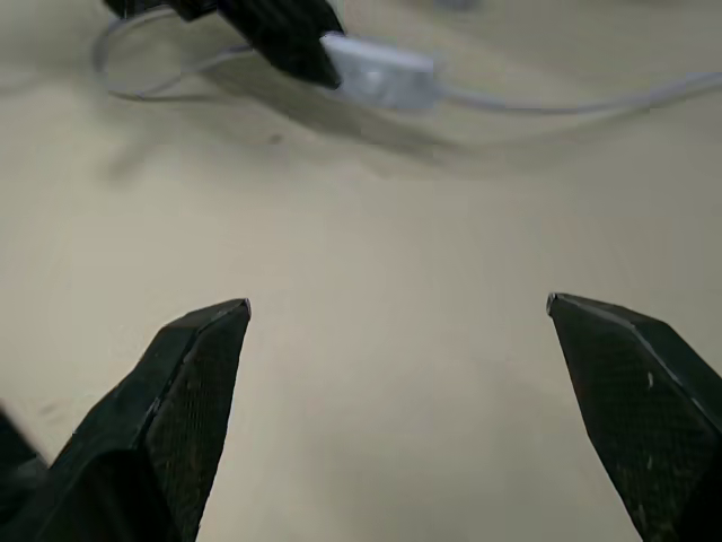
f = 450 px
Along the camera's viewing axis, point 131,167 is 9 inches out.
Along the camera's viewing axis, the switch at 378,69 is 8 inches out.
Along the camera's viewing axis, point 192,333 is 3 inches out.
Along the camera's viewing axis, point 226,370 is 3 inches out.
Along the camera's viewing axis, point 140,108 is 10 inches out.
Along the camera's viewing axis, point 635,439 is 3 inches out.
